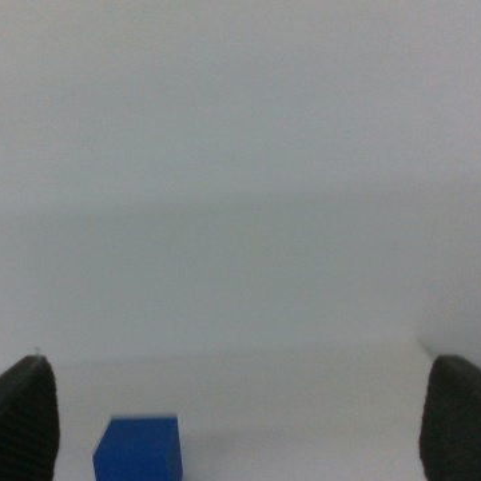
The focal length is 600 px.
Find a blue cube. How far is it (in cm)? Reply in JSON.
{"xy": [138, 452], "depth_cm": 40.9}
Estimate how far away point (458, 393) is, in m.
0.10
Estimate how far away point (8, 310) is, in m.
0.65
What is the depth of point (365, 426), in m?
0.51
